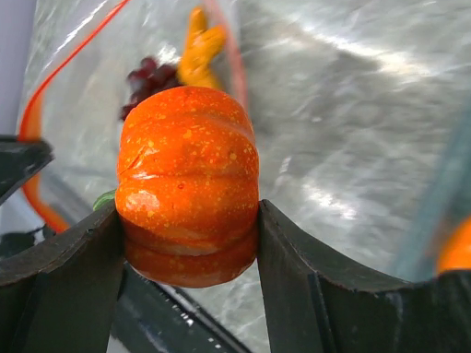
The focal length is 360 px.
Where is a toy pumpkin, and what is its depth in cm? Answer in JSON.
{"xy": [187, 182], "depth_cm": 11.7}
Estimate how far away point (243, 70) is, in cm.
37.2
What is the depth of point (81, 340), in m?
0.093
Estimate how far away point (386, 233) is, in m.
0.302
